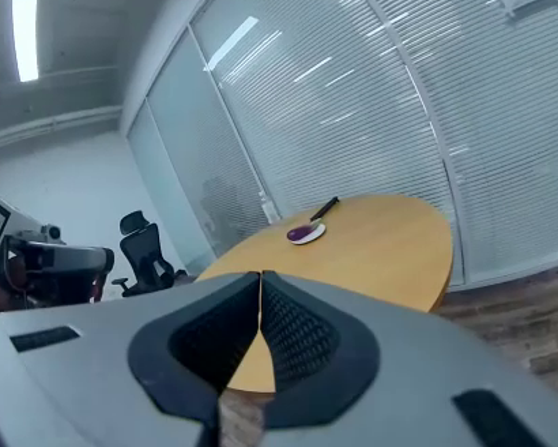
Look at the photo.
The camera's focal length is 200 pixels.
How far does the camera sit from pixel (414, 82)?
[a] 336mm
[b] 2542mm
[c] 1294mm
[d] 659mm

d

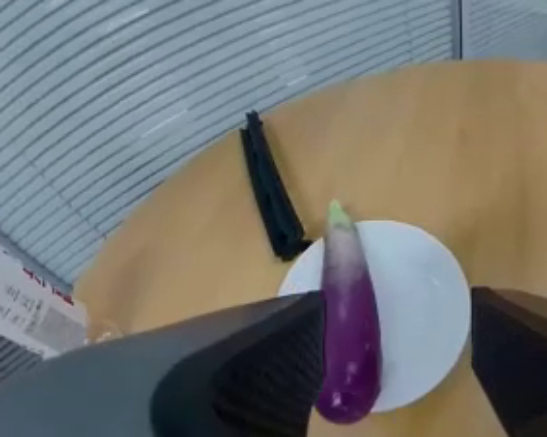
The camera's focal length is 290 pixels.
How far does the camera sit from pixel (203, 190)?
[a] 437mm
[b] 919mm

a

